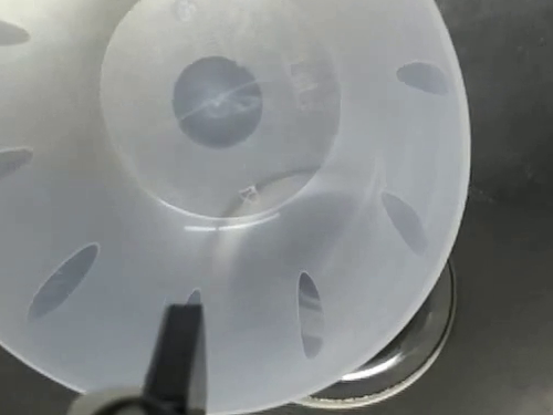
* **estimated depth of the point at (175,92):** 32 centimetres
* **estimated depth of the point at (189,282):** 33 centimetres
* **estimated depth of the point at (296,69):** 31 centimetres
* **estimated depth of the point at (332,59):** 31 centimetres
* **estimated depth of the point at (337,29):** 30 centimetres
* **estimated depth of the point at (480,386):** 36 centimetres
